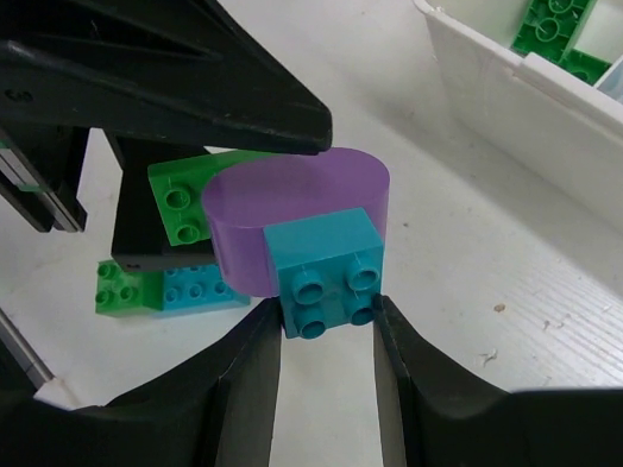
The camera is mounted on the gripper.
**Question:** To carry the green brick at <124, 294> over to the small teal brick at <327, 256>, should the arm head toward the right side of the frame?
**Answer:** Yes.

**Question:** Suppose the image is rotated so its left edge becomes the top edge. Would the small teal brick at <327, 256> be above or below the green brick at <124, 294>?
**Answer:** Below.

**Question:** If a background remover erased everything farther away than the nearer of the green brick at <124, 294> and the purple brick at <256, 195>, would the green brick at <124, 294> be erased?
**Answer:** Yes.

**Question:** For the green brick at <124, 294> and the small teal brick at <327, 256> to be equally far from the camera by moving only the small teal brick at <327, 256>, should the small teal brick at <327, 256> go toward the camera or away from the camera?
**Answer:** Away from the camera.

